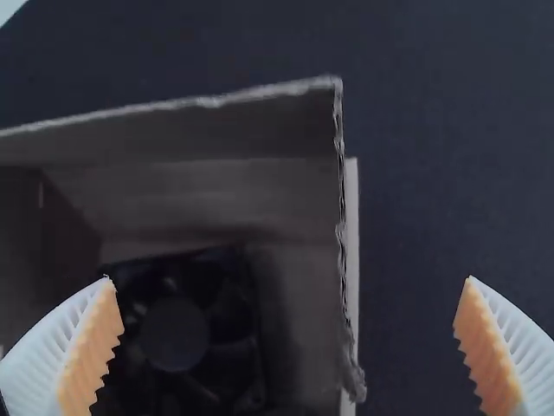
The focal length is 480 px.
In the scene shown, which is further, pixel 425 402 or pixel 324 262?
pixel 324 262

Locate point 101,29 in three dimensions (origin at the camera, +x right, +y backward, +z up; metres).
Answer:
(-0.197, -0.443, 0.205)

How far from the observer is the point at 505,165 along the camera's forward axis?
322 millimetres

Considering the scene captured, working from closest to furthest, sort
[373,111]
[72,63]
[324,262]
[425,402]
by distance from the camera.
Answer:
[425,402] < [324,262] < [373,111] < [72,63]

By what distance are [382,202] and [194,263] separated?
0.442 feet

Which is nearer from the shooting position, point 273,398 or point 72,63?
point 273,398

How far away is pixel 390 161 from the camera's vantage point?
0.331 m

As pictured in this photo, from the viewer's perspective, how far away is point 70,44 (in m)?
0.439

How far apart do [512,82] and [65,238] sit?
0.379 m

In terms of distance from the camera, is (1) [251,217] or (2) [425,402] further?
(1) [251,217]

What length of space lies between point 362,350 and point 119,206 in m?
0.183

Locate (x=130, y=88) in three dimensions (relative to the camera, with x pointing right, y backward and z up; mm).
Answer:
(-136, -390, 115)

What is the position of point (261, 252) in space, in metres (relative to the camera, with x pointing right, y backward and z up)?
(-0.014, -0.302, -0.022)

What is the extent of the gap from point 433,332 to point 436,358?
17 mm

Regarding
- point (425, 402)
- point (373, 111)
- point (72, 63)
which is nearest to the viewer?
point (425, 402)

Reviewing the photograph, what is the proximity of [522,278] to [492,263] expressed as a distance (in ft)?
0.084

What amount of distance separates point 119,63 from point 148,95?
0.211 ft

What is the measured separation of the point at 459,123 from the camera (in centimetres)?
34.2

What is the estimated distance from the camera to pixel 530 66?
0.368m

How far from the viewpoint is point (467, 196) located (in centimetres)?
31.3

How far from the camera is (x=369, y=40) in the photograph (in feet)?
1.284

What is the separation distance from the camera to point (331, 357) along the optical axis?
0.268 metres

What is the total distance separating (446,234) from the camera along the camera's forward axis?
30.2 cm
